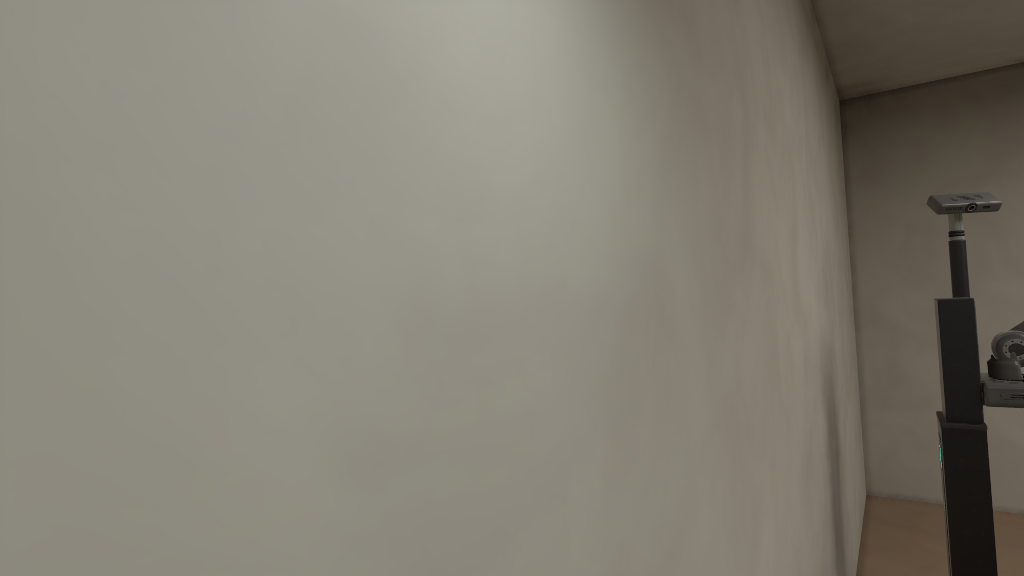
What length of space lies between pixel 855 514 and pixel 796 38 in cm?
241.0

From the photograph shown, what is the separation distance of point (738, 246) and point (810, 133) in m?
1.49

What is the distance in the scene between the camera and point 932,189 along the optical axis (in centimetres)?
364.6

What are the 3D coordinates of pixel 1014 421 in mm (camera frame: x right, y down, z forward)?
(3025, 804, 3424)

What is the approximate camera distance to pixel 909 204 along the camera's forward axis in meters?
3.71

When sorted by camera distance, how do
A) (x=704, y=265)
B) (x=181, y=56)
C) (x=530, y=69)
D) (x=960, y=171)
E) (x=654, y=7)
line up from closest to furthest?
1. (x=181, y=56)
2. (x=530, y=69)
3. (x=654, y=7)
4. (x=704, y=265)
5. (x=960, y=171)

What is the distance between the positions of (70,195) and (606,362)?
0.44 m

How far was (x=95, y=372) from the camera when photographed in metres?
0.20

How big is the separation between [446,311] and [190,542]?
0.18 metres

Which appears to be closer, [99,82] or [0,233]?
[0,233]

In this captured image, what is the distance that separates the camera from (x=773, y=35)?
1.57 metres

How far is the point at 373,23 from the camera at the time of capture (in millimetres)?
317

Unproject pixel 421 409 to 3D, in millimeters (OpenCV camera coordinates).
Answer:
(-53, 71, 331)

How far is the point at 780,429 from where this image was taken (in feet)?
4.26

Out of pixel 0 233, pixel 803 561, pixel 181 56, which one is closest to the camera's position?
pixel 0 233

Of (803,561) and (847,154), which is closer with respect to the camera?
(803,561)

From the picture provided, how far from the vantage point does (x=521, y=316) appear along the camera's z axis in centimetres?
42.5

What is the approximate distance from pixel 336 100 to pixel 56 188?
135mm

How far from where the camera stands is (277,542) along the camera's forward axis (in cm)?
25.1

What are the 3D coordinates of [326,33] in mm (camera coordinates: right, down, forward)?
(-94, -130, 290)

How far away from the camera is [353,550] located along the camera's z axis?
0.28 m

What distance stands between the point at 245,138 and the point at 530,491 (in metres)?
0.31

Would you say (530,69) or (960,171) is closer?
(530,69)
